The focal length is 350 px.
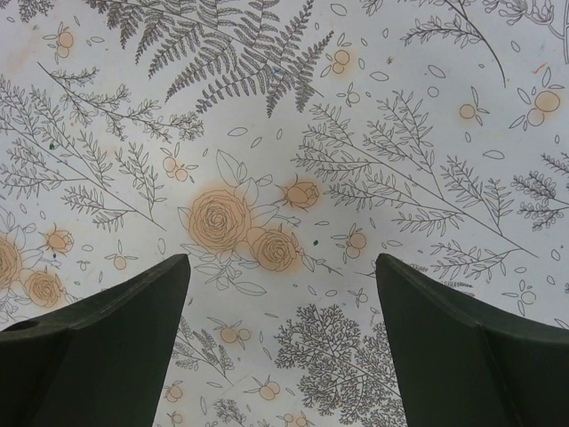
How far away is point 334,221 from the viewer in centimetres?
21.6

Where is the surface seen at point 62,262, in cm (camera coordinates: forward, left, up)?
(24.4, 15.7, -3.2)

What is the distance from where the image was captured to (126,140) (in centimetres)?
22.7

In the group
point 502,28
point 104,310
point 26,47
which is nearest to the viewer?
point 104,310

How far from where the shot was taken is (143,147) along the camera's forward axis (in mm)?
226

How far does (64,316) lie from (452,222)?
0.650ft

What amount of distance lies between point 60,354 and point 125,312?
2.6 cm

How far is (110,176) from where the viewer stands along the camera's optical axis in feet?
0.760

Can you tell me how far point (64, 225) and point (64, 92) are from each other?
9.0 cm

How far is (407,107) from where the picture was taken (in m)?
0.203

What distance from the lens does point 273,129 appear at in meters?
0.214

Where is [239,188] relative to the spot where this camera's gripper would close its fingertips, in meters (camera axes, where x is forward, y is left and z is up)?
(0.072, 0.027, 0.038)

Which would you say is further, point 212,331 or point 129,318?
point 212,331

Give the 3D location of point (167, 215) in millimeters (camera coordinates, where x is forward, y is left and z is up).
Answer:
(230, 77, 1)

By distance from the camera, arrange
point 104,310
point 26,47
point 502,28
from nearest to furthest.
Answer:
point 104,310, point 502,28, point 26,47

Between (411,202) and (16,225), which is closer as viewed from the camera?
(411,202)

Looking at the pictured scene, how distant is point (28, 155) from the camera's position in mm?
237

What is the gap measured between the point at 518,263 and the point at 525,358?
0.180 m

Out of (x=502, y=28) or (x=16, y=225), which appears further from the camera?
(x=16, y=225)

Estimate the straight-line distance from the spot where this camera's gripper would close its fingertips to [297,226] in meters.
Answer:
0.072

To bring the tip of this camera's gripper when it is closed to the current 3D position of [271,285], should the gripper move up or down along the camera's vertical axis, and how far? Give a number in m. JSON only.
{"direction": "down", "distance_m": 0.025}

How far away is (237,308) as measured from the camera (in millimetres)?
232

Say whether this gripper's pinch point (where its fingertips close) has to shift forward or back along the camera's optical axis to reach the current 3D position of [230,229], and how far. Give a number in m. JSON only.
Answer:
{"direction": "forward", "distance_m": 0.076}

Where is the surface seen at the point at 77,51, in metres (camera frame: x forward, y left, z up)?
(0.224, 0.134, 0.108)

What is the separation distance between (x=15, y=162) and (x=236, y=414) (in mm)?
233

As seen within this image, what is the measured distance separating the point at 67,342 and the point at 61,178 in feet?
0.686

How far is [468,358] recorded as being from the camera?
7.4 cm
